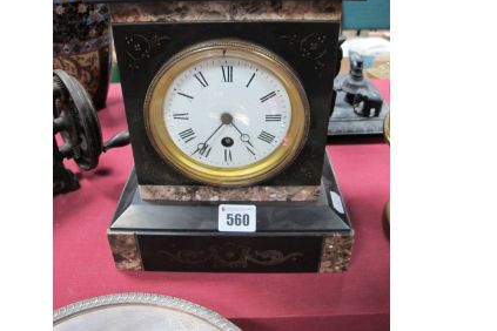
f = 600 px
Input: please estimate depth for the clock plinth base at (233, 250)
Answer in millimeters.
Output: About 578 millimeters.
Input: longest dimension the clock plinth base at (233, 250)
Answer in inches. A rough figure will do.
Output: About 9 inches.
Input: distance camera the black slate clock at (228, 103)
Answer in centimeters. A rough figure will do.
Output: About 54 centimeters.
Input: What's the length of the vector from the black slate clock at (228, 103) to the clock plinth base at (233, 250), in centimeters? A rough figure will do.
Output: About 14 centimeters.
